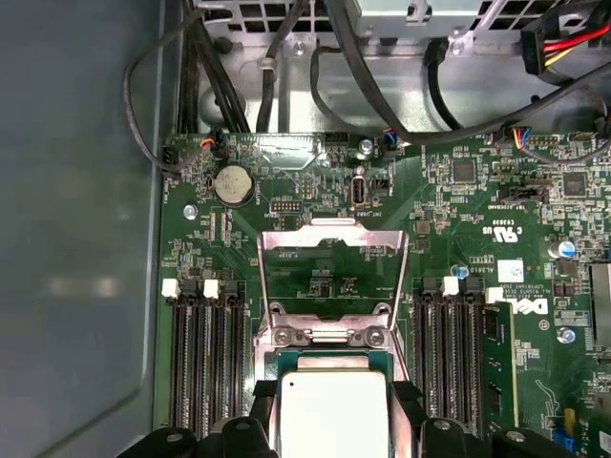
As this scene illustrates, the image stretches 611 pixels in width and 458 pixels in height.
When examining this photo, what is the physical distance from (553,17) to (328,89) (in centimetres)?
11.2

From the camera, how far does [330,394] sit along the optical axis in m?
0.142

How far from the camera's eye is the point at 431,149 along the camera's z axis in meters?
0.203

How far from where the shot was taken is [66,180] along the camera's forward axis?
0.433ft

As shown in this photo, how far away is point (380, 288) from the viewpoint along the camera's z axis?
19.6 centimetres

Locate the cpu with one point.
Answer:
(331, 414)

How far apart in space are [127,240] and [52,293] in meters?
0.053

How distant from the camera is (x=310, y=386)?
0.145 meters

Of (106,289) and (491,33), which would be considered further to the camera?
(491,33)

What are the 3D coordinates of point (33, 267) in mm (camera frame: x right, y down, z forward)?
(-84, 10, 116)

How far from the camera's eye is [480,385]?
0.185 meters

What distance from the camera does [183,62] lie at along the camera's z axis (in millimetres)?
225

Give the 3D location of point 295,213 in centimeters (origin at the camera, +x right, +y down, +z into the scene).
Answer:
(-0.5, -1.1, 20.2)

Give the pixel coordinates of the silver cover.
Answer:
(329, 237)

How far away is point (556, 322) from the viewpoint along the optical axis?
192 mm

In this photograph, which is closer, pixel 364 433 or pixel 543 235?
pixel 364 433

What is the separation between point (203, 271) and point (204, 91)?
4.29 inches

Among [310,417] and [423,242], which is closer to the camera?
[310,417]

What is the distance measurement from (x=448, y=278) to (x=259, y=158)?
0.375ft
